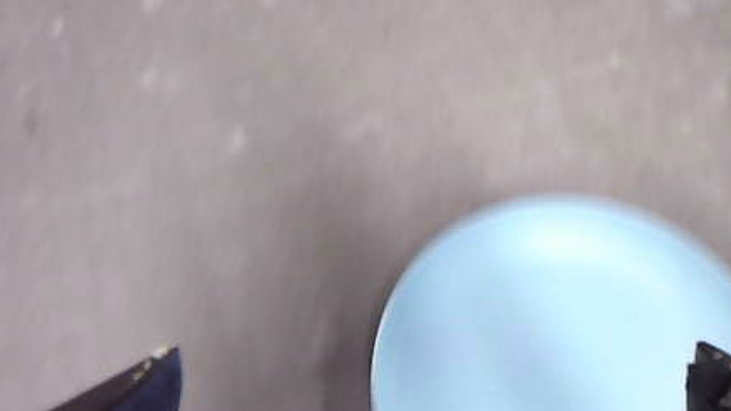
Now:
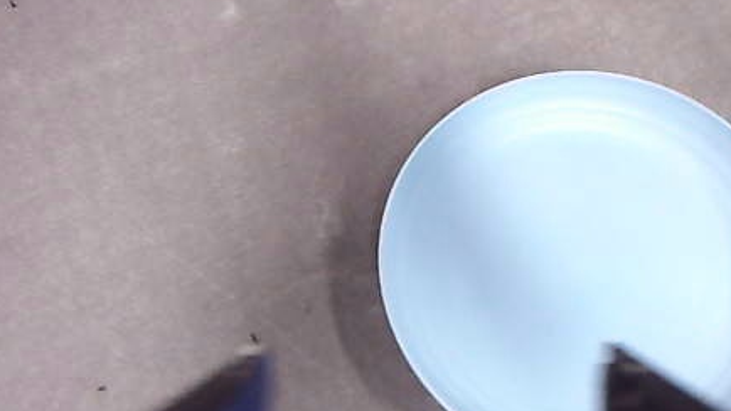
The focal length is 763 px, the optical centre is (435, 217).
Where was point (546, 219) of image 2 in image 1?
[534, 342]
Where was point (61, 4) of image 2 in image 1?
[79, 131]
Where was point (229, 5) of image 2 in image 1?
[237, 136]
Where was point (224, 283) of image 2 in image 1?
[219, 401]
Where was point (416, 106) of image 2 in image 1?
[411, 231]
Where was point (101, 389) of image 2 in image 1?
out of view
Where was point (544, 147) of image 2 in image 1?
[532, 271]
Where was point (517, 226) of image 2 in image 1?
[506, 348]
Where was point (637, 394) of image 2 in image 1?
on the gripper
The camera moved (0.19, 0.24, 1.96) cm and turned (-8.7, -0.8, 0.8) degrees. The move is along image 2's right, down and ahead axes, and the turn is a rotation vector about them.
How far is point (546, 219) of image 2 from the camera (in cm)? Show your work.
In image 1: (534, 342)
Lens distortion: small
With the camera's turn undone = (534, 342) rotated by (8.7, 0.8, -0.8) degrees = (544, 224)
Parallax in y = 224 - 219 = 5 px, too small to triangulate
Depth by eye ≈ 39.2 cm
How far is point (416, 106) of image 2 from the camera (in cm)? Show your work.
In image 1: (411, 231)
Lens distortion: small
With the camera's turn undone = (411, 231) rotated by (8.7, 0.8, -0.8) degrees = (421, 115)
Parallax in y = 115 - 106 = 9 px, too small to triangulate
Depth by eye ≈ 42.6 cm
